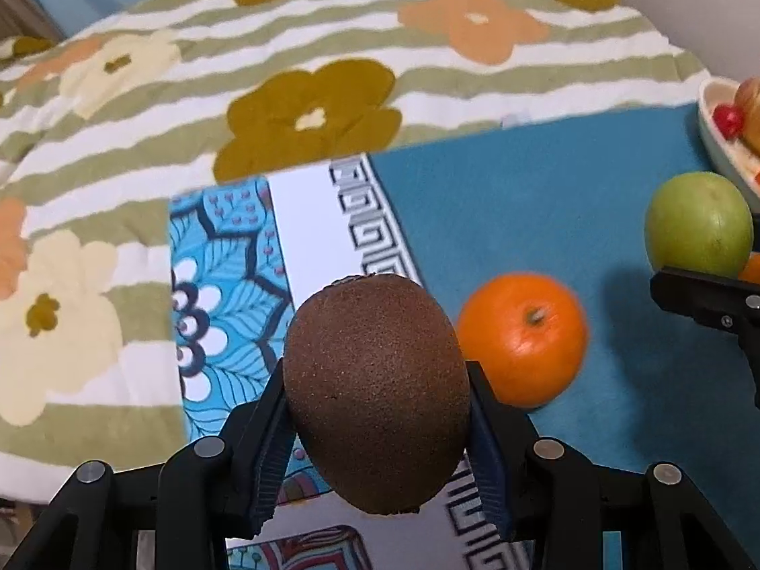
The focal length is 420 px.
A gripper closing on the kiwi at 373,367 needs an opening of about 1.7 inches.
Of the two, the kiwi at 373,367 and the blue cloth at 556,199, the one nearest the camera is the kiwi.
